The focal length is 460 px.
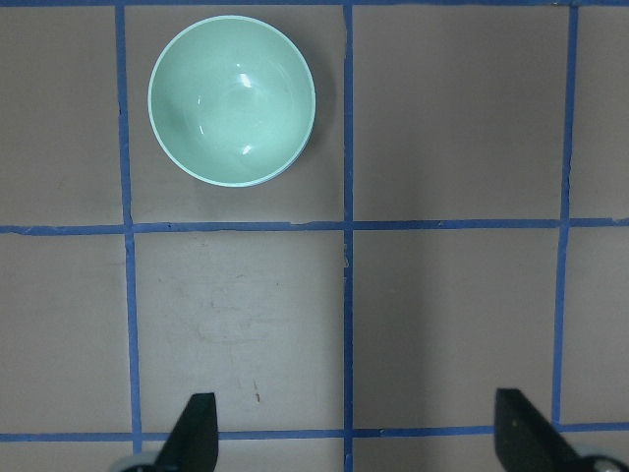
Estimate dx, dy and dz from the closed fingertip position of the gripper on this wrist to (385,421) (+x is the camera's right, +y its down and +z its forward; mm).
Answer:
(67, 154, 365)

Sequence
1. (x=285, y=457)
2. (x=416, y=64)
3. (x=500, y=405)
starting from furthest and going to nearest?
1. (x=285, y=457)
2. (x=416, y=64)
3. (x=500, y=405)

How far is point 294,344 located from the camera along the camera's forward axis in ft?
1.693

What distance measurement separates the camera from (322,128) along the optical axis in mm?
496

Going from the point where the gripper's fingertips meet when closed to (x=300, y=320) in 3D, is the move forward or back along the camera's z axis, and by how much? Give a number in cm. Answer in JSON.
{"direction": "forward", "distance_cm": 35.3}

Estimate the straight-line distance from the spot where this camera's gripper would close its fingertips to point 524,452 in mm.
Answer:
57

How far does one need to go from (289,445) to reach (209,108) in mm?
387

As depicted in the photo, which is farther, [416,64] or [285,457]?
[285,457]

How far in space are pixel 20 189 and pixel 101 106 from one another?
128mm

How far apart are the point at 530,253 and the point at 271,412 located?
343 millimetres

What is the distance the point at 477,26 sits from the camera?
488 millimetres

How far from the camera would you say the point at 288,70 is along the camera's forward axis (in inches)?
17.72

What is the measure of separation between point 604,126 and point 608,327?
0.745 ft

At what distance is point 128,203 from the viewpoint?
1.640 ft

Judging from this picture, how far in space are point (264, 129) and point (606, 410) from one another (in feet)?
1.659

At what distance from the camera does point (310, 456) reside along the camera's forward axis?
1.731 feet

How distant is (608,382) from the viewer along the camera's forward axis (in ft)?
1.721

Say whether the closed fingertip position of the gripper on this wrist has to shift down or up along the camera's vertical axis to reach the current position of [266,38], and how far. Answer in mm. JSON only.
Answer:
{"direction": "up", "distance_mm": 244}

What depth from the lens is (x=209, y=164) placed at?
0.453m

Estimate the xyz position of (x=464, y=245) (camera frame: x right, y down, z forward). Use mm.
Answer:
(164, 8, 508)

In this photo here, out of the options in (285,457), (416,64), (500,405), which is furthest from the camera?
(285,457)

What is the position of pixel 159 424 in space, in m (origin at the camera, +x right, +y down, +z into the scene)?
(-0.180, 0.213, 0.521)

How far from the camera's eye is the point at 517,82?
494 millimetres

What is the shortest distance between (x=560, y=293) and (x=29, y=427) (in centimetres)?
62.1

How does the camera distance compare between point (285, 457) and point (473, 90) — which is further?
point (285, 457)

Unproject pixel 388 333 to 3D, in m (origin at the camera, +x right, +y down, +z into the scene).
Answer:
(0.081, 0.109, 0.516)
